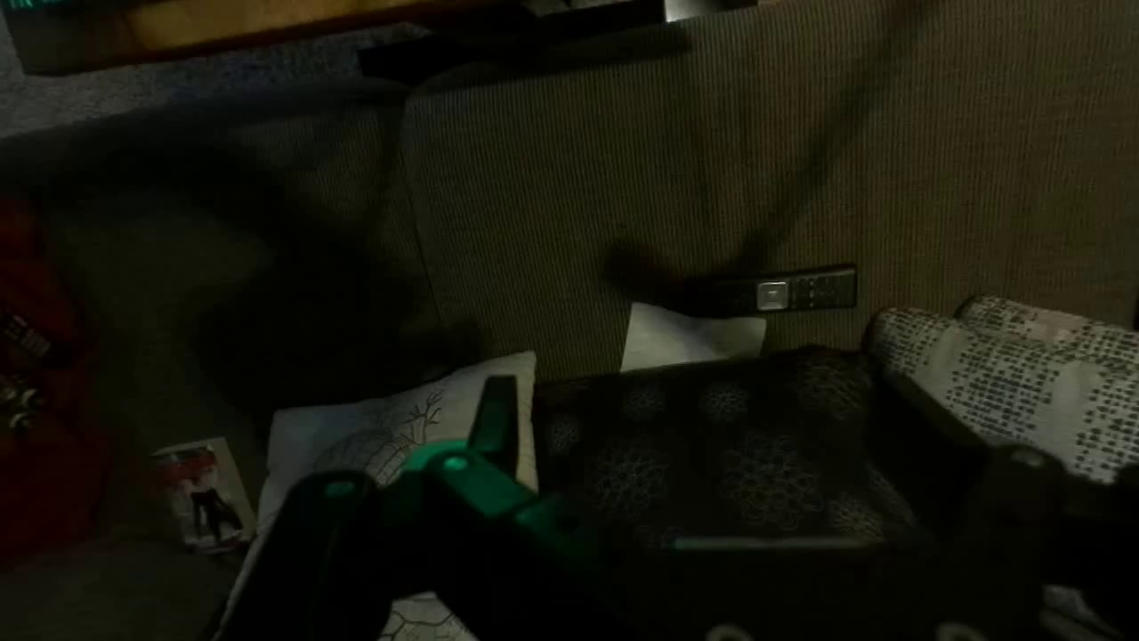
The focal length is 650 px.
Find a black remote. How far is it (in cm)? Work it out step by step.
Pixel: (804, 290)
Edges: (685, 298), (856, 285)
Size in the image = sqrt((856 - 685)^2 + (298 - 285)^2) = 171 px
Physical size: about 19.1 cm
Depth = focal length * physical size / size in the image = 650 * 19.1 / 171 = 72.6 cm
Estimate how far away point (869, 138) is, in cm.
69.2
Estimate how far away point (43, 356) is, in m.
0.890
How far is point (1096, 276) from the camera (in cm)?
71.2
